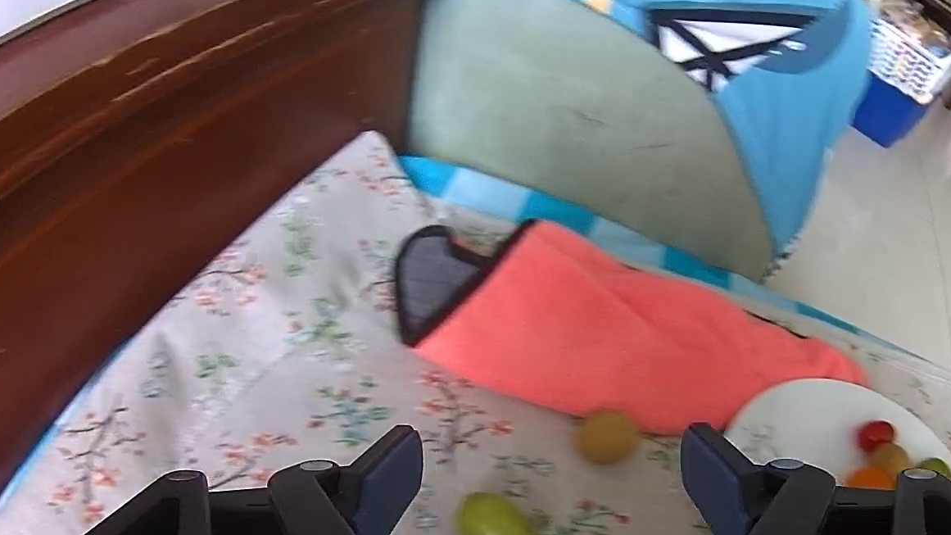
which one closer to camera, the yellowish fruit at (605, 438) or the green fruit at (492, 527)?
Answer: the green fruit
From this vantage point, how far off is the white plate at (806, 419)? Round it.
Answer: around 34 centimetres
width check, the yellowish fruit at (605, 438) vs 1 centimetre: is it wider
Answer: yep
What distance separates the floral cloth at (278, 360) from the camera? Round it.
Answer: around 30 centimetres
